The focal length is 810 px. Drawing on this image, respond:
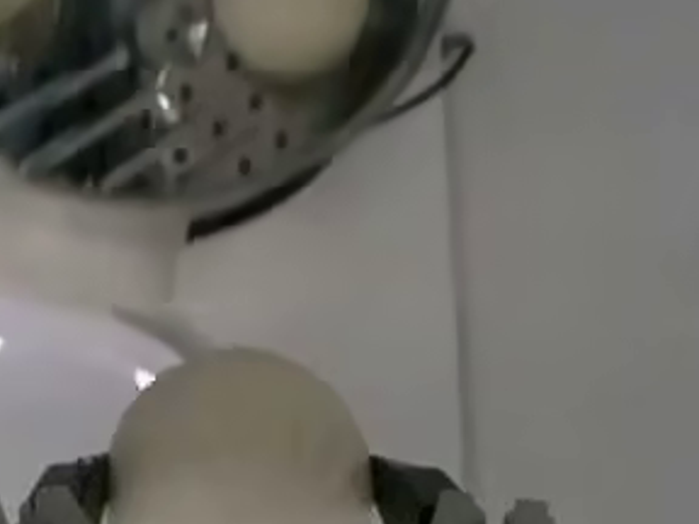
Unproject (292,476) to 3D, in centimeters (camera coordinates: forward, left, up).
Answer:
(22.9, 1.7, -6.1)

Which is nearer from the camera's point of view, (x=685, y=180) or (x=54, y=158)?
(x=54, y=158)

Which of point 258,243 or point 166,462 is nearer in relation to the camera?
point 166,462

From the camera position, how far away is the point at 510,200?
0.576m

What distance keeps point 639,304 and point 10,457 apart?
1.176ft

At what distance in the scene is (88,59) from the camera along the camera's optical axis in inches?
14.33

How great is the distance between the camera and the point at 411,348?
55.7 cm

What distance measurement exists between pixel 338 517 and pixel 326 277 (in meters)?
0.319

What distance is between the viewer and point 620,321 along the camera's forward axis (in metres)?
0.477

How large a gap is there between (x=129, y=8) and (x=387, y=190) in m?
0.250

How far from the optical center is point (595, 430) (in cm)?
48.7

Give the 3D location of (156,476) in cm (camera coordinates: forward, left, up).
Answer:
(22.3, 5.5, -6.1)

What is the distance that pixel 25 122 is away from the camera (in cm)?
34.4

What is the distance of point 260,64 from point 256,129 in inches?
1.21

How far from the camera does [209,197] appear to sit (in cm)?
30.6

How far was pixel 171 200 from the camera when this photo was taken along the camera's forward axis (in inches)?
11.73

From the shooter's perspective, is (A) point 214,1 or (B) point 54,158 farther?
(A) point 214,1

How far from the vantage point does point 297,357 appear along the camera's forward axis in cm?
52.2

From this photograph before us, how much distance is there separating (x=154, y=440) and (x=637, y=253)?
324 millimetres

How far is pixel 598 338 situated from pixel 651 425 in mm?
60

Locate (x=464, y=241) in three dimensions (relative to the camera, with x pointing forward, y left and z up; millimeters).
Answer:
(592, -78, 14)

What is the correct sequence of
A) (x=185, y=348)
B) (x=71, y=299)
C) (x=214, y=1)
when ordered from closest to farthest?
1. (x=71, y=299)
2. (x=214, y=1)
3. (x=185, y=348)

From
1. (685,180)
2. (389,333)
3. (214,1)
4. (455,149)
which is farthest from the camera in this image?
(455,149)
